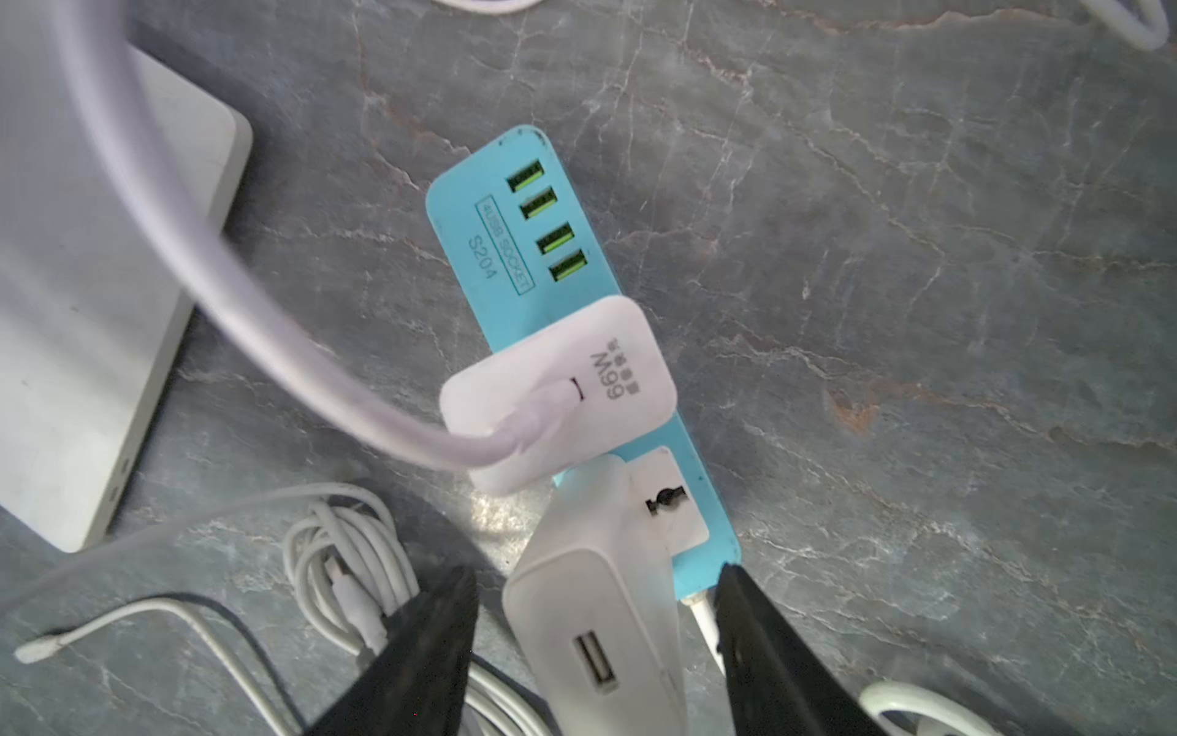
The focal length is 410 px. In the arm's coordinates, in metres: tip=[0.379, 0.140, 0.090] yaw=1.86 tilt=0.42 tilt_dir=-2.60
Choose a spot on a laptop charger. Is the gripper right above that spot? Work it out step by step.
Laptop charger: at (599, 356)
Spot straight below the gripper: (613, 479)
Gap right in the picture ≈ 0.001 m
Gap up in the picture ≈ 0.051 m
Picture right, in the arm's axes = (cos(yaw), sin(yaw)) = (cos(1.86), sin(1.86)) = (-0.285, 0.958)
Picture up, in the arm's axes = (-sin(yaw), cos(yaw)) = (-0.958, -0.285)
Move = gap right × picture right + gap up × picture up = 0.001 × (-0.285, 0.958) + 0.051 × (-0.958, -0.285) = (-0.049, -0.014) m
New position = tip + move = (0.379, 0.140) + (-0.049, -0.014) = (0.330, 0.126) m
Length of the move = √((-0.049)² + (-0.014)²) = 0.051 m
Lined up (within 0.02 m)? 0.051 ≥ 0.02, so no
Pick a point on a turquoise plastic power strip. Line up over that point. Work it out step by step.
Turquoise plastic power strip: at (485, 256)
Spot straight below the gripper: (613, 479)
Gap right in the picture ≈ -0.042 m
Gap up in the picture ≈ 0.080 m
Picture right, in the arm's axes = (cos(yaw), sin(yaw)) = (cos(1.86), sin(1.86)) = (-0.285, 0.958)
Picture up, in the arm's axes = (-sin(yaw), cos(yaw)) = (-0.958, -0.285)
Move = gap right × picture right + gap up × picture up = -0.042 × (-0.285, 0.958) + 0.080 × (-0.958, -0.285) = (-0.065, -0.063) m
New position = tip + move = (0.379, 0.140) + (-0.065, -0.063) = (0.314, 0.077) m
Length of the move = √((-0.065)² + (-0.063)²) = 0.091 m
Already lined up (within 0.02 m)? 0.091 ≥ 0.02, so no
